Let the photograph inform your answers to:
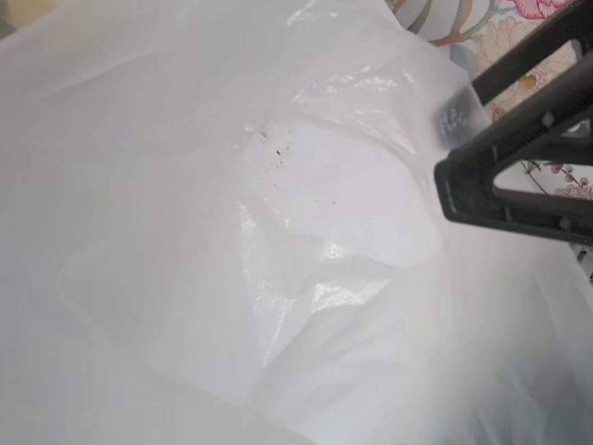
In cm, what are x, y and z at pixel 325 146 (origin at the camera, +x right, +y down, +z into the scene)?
(1.2, -2.6, 17.1)

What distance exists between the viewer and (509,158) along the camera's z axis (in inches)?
4.80

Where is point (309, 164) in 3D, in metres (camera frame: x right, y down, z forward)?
(0.006, -0.020, 0.169)

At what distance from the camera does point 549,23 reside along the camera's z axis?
0.149m

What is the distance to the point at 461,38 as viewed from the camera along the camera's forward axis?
577 millimetres

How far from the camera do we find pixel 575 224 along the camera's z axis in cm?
12.0

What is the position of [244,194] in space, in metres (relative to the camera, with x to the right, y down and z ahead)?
(-0.016, -0.009, 0.162)

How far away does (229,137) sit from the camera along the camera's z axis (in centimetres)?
16.7

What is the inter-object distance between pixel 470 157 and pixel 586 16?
0.075 m

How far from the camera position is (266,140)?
0.553 feet

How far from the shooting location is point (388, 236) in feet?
0.546

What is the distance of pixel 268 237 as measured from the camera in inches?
6.32

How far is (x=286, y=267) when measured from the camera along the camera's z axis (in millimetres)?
159

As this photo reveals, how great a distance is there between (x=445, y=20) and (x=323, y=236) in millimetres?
527
